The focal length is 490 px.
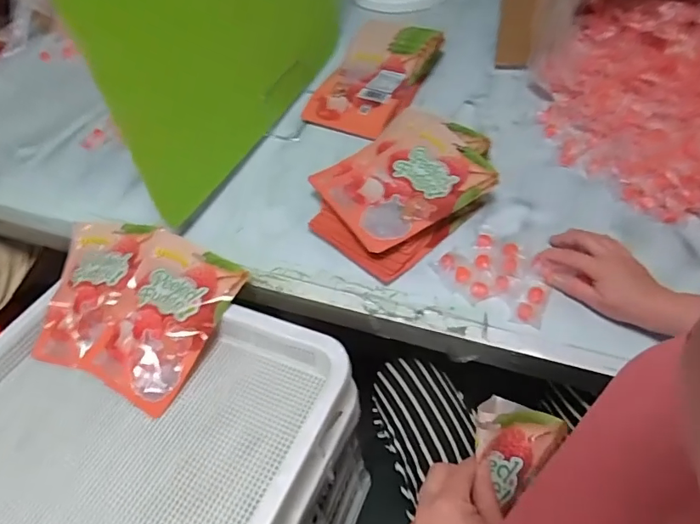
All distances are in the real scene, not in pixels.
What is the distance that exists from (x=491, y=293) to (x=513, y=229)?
0.123 meters

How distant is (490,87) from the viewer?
92.8 cm

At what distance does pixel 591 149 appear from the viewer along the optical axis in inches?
29.31

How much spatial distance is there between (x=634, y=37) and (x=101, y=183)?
928 mm

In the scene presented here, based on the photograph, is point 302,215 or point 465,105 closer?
point 302,215

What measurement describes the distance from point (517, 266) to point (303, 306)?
29.2cm

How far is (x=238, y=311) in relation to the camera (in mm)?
634

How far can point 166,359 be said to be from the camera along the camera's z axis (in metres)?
0.616

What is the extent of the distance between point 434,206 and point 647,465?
470 millimetres

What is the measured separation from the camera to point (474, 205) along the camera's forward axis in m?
0.727

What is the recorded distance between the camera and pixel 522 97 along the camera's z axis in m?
0.890

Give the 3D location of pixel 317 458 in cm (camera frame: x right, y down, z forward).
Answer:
(-3.6, 21.5, 53.3)

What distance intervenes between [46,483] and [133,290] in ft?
0.837

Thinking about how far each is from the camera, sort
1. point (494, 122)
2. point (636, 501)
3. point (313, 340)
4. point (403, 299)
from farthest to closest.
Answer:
point (494, 122) > point (403, 299) > point (313, 340) > point (636, 501)

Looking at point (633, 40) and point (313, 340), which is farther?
point (633, 40)

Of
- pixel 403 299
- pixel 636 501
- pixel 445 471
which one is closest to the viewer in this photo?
pixel 636 501

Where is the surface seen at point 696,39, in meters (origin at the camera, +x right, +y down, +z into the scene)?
(0.522, -0.336, 0.744)

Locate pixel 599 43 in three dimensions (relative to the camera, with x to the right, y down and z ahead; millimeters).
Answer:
(405, -355, 802)

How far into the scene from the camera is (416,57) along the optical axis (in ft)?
2.960

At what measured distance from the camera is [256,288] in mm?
669

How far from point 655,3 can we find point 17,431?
3.608ft

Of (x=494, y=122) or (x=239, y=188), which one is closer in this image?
(x=239, y=188)

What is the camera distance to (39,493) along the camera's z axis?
591 mm
